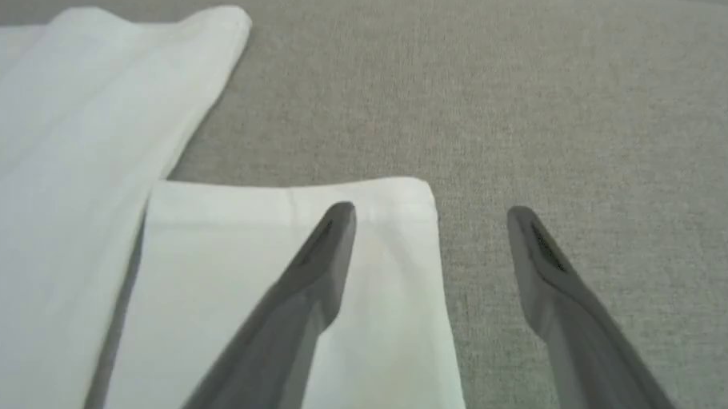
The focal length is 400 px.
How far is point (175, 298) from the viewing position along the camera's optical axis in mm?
135

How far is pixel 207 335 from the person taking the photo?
129mm

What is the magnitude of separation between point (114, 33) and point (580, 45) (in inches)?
8.60

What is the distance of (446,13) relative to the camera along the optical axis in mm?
188

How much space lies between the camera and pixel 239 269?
13.7 centimetres

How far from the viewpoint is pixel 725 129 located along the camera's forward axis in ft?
0.475

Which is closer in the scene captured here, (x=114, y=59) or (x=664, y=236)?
(x=664, y=236)

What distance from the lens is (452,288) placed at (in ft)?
0.418

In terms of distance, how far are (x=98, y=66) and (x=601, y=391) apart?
21.6 cm

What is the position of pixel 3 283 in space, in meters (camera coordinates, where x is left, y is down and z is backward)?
(0.119, 0.026, -0.143)

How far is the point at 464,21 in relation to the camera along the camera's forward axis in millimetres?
184

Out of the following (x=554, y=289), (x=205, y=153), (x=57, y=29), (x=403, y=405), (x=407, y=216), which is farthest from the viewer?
(x=57, y=29)

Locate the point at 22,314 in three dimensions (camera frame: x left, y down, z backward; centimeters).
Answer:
(10.8, 3.5, -13.8)

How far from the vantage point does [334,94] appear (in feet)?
0.547

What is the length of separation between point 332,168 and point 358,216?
2.3cm

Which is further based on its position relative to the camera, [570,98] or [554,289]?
[570,98]

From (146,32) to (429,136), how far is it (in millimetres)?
145

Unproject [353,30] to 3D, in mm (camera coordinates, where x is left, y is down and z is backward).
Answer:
(5, -83, -186)

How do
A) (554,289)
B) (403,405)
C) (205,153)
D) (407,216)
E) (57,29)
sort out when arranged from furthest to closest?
(57,29) → (205,153) → (407,216) → (403,405) → (554,289)

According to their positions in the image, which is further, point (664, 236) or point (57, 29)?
point (57, 29)

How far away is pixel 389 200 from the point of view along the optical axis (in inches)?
5.56

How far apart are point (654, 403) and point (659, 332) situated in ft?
0.261

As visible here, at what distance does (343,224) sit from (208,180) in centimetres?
7.6
